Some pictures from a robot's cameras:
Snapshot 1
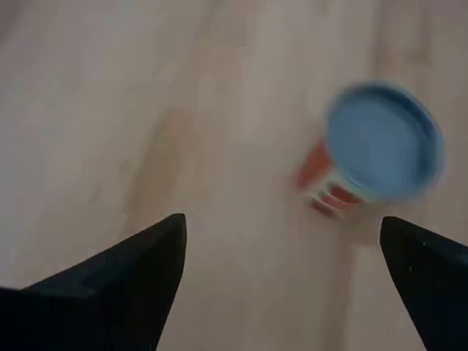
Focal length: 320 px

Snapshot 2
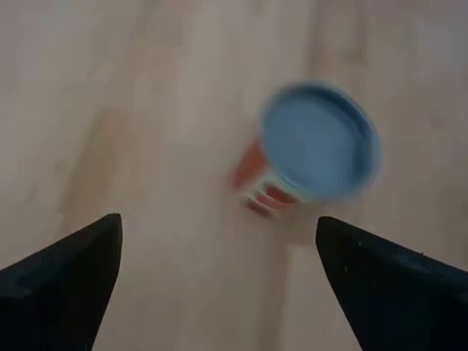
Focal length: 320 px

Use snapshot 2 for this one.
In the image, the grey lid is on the right.
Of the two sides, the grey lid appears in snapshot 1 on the right.
